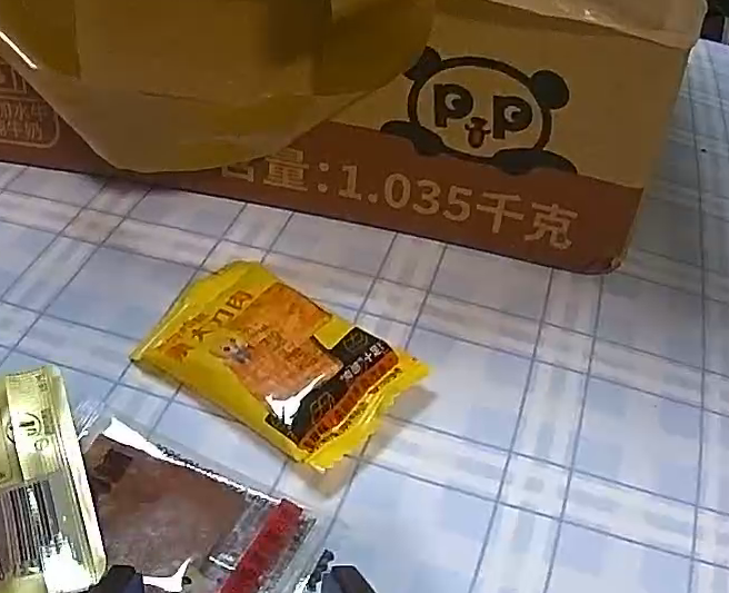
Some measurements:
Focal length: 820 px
- If you measured straight from the spot at pixel (582,82) to the spot at pixel (97,233) with a ruler, what would you get, in millimetres?
- About 156 mm
- Camera distance of the spot at pixel (290,432), in millimetres?
- About 193 mm
- The spot at pixel (566,555) — depth, in millimetres?
- About 181 mm
- What is the depth value of the spot at pixel (586,329), in millimetres?
- About 239 mm
- What's the range from the camera to the spot at pixel (582,82), in millimetres?
- About 216 mm
- Give me the depth of the spot at pixel (97,233). (Unit: millimetres)
- About 258 mm
- Quick sanity check: the spot at pixel (711,366) more than 100 mm out from the camera? (yes/no)
- Yes
